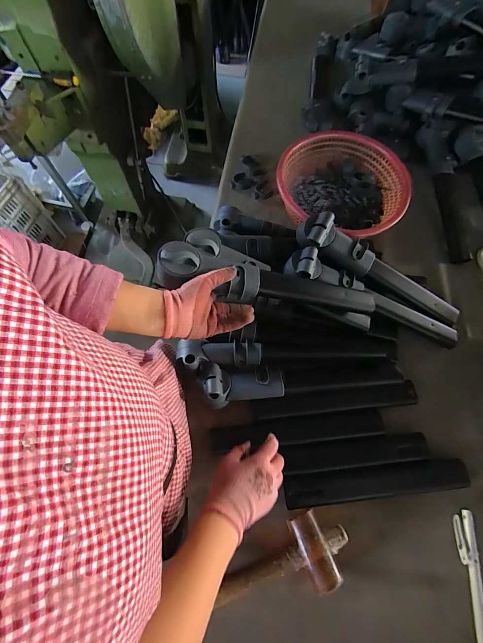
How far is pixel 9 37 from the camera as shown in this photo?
0.722 metres

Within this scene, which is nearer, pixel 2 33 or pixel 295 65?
pixel 2 33

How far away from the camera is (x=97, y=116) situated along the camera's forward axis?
970 millimetres

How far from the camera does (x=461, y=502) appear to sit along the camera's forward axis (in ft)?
1.654

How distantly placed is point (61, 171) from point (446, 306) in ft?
5.661

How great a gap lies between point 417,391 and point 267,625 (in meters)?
0.479

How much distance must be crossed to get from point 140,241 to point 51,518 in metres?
1.405

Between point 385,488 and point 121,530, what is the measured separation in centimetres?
48.4

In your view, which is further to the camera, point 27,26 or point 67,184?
point 67,184

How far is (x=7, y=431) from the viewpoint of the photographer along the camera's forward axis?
5.88 inches

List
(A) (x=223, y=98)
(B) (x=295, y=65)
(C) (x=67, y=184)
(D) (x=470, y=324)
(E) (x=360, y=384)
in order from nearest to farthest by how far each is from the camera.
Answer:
1. (E) (x=360, y=384)
2. (D) (x=470, y=324)
3. (B) (x=295, y=65)
4. (C) (x=67, y=184)
5. (A) (x=223, y=98)

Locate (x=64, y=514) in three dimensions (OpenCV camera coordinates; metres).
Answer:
(-0.095, 0.104, 0.154)

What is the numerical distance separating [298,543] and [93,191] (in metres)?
1.779

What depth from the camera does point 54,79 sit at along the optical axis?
0.785 m

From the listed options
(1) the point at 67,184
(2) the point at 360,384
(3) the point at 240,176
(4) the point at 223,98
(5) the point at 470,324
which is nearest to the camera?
(2) the point at 360,384

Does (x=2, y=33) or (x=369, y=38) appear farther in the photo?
(x=369, y=38)

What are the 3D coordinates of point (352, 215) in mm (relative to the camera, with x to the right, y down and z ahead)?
(276, -264, 713)

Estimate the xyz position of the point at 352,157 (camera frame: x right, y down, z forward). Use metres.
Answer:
(0.290, -0.428, 0.745)

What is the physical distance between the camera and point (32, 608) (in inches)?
5.23

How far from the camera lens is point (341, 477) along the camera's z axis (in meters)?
0.503

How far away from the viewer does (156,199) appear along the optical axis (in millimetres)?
1410

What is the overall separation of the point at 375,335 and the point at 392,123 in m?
0.616

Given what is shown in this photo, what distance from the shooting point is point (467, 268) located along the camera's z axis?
0.703m
